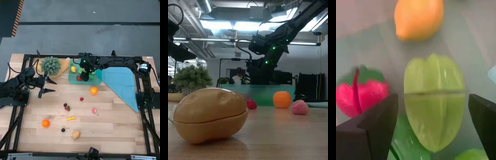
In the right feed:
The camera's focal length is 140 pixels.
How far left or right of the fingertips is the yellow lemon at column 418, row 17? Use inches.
left by 0.4 inches
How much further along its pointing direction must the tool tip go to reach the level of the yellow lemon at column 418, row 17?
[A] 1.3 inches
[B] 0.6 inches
[A] 1.3 inches
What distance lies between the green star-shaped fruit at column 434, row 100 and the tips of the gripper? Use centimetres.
0.6 centimetres
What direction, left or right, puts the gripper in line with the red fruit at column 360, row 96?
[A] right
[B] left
[B] left
